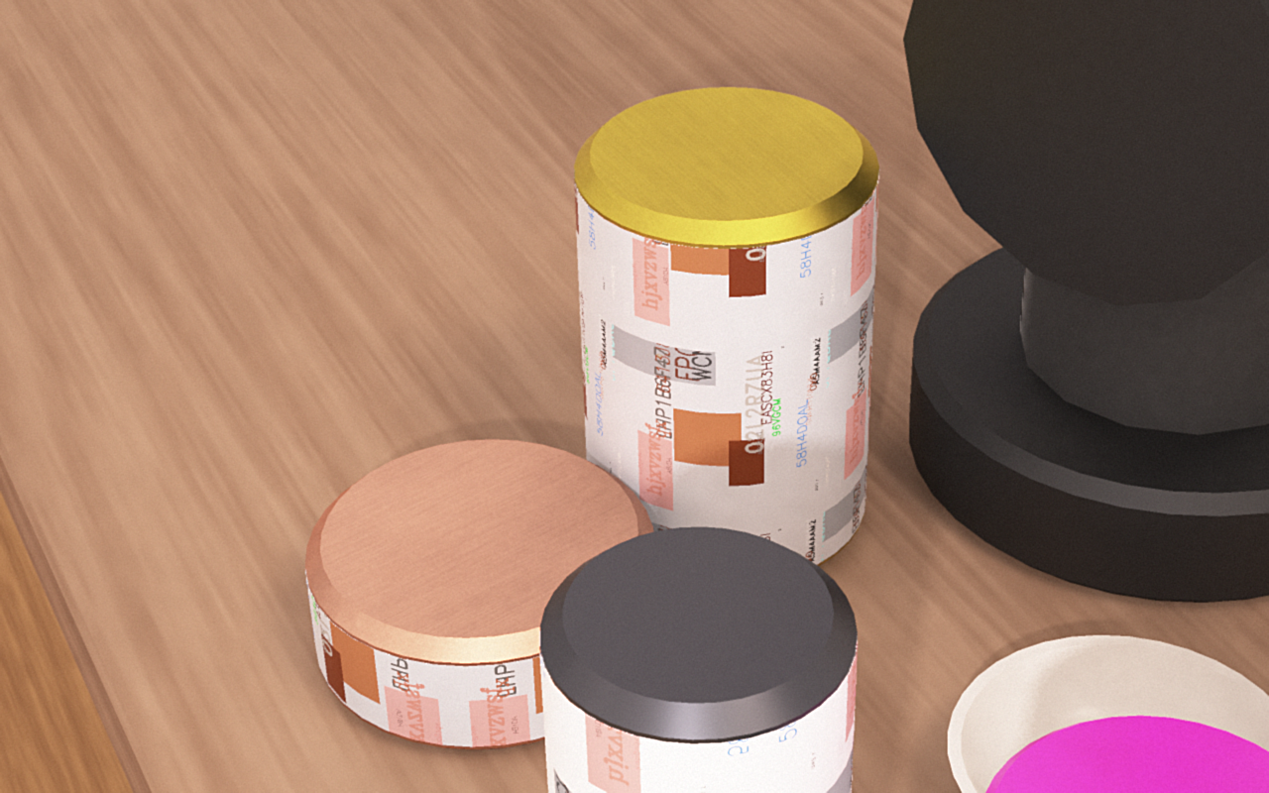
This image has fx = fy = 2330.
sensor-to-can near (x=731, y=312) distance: 54 centimeters
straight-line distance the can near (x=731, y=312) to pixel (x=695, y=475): 5 centimeters
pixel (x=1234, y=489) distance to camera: 57 centimeters
